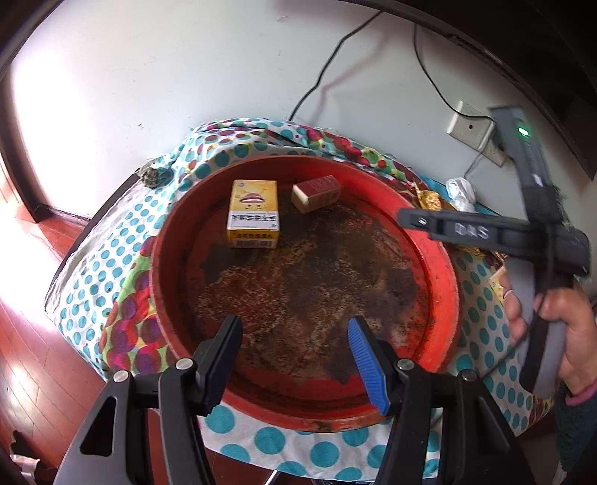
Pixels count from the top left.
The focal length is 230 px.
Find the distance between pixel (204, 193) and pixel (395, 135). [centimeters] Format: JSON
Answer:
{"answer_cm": 38.5}
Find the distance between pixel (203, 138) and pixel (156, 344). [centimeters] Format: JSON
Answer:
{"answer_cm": 34.4}
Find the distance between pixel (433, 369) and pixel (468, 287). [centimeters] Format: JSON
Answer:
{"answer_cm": 17.6}
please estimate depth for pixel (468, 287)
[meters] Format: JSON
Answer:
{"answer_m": 0.258}
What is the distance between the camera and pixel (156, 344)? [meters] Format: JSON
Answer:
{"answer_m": 0.167}
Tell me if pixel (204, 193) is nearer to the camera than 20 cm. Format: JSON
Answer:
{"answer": false}
